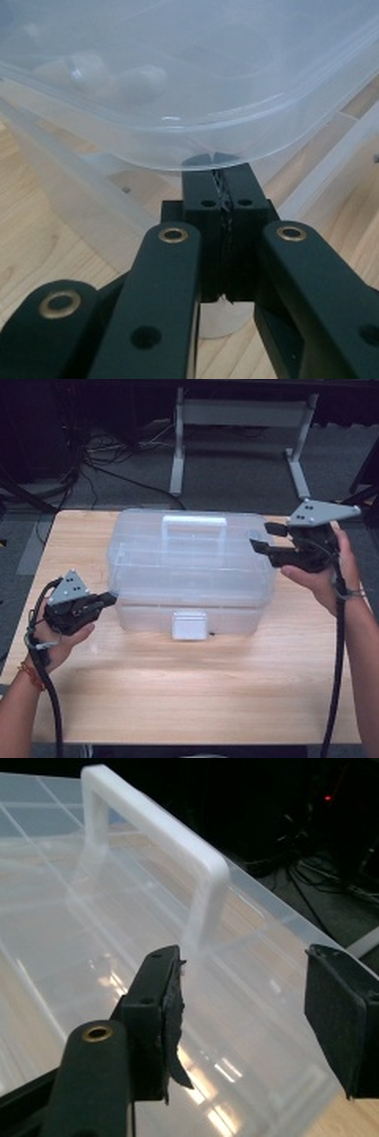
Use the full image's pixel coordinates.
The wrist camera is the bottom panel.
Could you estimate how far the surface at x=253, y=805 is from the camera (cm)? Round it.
157
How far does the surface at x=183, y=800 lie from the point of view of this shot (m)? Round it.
1.55
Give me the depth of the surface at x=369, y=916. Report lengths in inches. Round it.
65
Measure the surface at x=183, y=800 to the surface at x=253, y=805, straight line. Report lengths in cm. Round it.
32
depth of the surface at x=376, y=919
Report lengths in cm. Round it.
164
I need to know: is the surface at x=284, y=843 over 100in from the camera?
No
